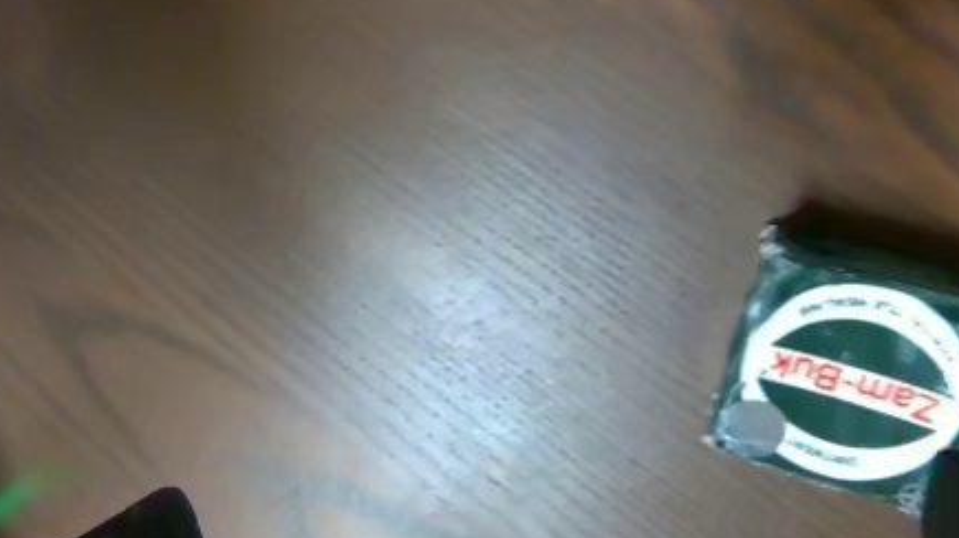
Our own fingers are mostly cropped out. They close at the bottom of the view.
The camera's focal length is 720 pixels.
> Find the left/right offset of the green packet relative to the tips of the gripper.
Roughly 3.3 inches right for the green packet.
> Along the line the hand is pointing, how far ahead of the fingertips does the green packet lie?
Close to 3.3 inches.
